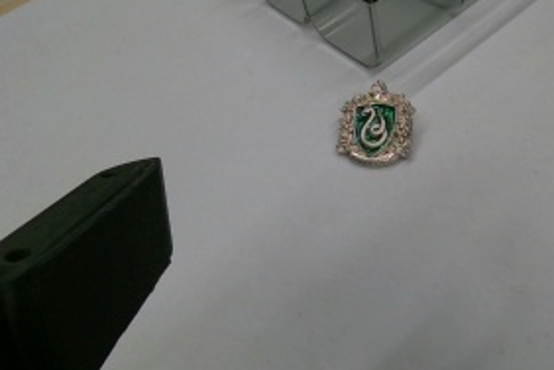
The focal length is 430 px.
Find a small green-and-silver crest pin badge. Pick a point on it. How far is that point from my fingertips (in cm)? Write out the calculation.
Where the fingertips would meet: at (382, 192), depth ~ 11.2 cm
Small green-and-silver crest pin badge: at (376, 115), depth ~ 19.1 cm
Ahead = object depth - fingertip depth = 19.1 - 11.2 = 7.9 cm
Right of the fingertips ~ 0.5 cm
Down from the fingertips ~ -3.0 cm
Distance = sqrt(ahead**2 + right**2 + down**2) = sqrt(7.9**2 + 0.5**2 + (-3.0)**2) = 8.5 cm
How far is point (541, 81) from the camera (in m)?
0.200
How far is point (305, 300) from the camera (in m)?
0.159
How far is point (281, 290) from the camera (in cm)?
16.2
